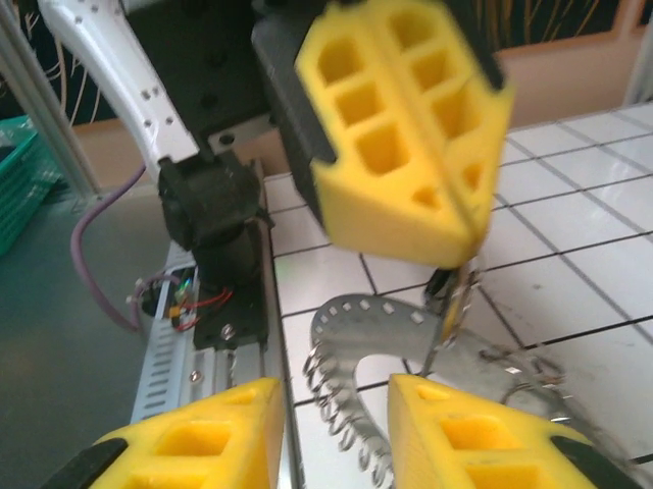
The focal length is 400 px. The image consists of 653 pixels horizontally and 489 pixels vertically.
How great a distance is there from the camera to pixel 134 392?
1.157 ft

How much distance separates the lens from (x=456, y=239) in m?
0.086

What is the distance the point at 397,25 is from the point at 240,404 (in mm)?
92

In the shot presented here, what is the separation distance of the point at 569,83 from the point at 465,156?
80.3 centimetres

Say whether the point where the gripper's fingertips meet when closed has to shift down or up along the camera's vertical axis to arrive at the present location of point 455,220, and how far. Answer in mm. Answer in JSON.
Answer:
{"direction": "up", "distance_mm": 40}

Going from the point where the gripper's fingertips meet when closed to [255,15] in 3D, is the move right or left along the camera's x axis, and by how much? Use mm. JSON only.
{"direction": "left", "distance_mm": 20}

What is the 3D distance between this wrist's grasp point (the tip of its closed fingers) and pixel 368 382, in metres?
0.254

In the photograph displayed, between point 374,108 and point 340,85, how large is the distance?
1.0cm

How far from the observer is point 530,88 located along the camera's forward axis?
2.337ft

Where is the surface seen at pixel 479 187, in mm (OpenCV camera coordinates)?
(33, -13, 88)

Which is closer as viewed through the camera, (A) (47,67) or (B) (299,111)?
(B) (299,111)

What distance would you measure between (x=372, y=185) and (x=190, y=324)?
1.162ft

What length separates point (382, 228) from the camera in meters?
0.094

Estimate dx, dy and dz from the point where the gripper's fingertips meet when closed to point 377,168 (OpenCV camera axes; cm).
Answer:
(1.0, -5.3, 0.3)

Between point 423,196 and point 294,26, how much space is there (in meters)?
0.050

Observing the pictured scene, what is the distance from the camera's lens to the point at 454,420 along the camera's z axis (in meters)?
0.070

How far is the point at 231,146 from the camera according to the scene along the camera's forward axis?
0.152 meters

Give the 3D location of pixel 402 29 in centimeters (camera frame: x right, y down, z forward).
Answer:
(1.9, -5.3, 9.7)

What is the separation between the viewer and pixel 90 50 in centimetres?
35.5

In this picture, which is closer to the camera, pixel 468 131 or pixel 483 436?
pixel 483 436

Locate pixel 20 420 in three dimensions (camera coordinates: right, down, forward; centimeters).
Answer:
(-26.4, 14.8, 34.5)

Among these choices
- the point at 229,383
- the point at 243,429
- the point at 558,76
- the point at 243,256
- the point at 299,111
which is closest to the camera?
the point at 243,429

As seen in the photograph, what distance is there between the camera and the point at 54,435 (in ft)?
1.081

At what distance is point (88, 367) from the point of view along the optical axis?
38.2 centimetres

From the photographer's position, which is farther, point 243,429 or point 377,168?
point 377,168

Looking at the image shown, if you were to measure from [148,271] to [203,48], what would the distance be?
0.430m

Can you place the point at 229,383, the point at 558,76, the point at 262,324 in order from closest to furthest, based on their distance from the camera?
1. the point at 229,383
2. the point at 262,324
3. the point at 558,76
